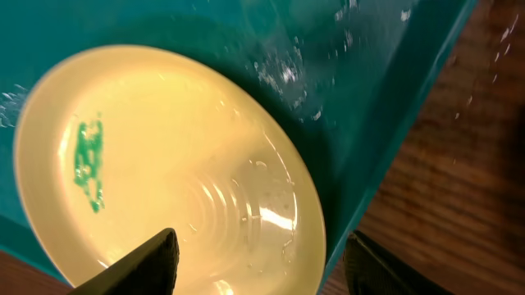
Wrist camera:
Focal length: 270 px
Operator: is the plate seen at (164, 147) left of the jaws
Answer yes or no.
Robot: yes
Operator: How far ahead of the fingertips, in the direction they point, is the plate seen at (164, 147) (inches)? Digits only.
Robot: 2.8
